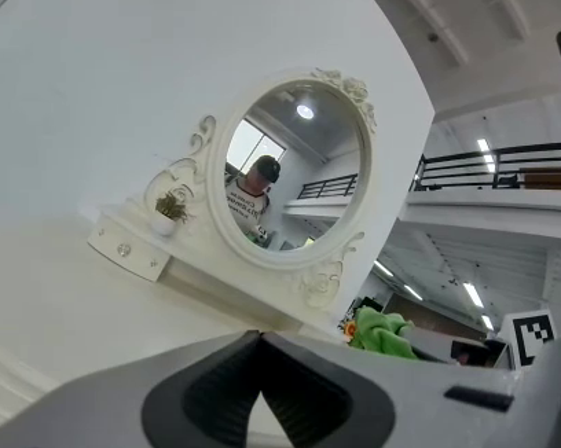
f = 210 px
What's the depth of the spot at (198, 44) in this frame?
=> 49.1 cm
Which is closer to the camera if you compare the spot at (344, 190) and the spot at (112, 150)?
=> the spot at (112, 150)
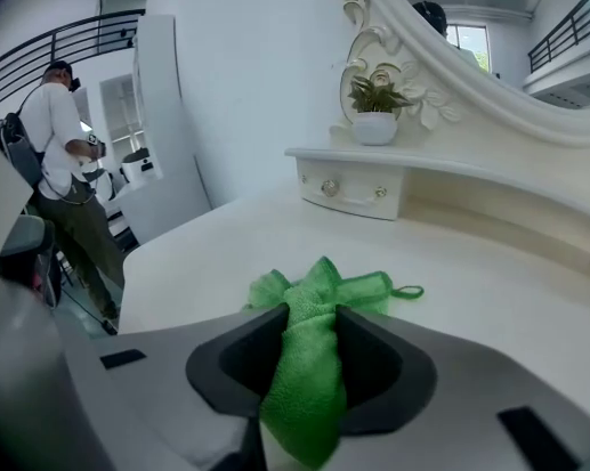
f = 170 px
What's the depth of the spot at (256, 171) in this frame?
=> 63.2 cm
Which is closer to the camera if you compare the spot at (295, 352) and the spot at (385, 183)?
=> the spot at (295, 352)
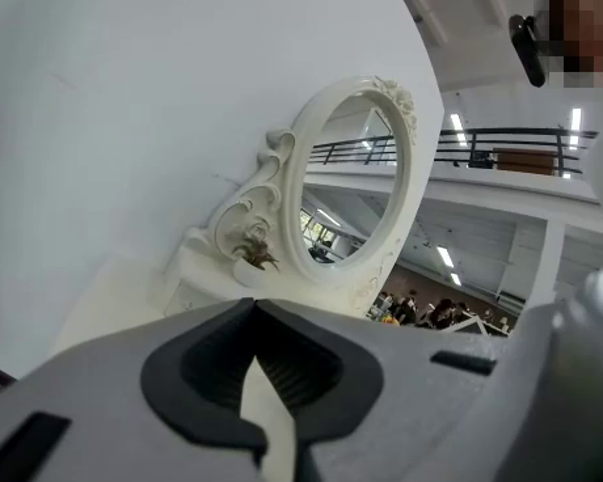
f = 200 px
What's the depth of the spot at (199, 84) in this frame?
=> 28.3 cm
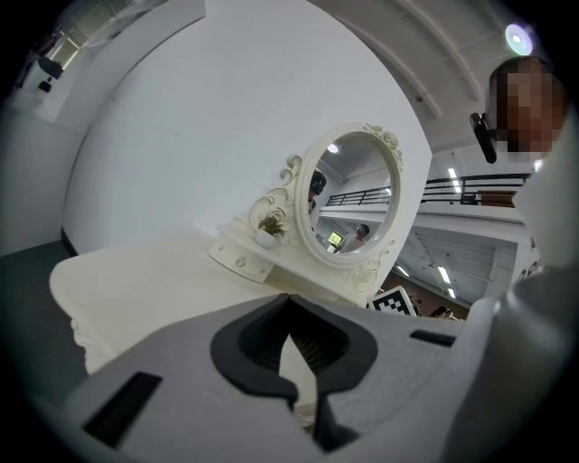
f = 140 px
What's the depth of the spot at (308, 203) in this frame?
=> 51.1 cm
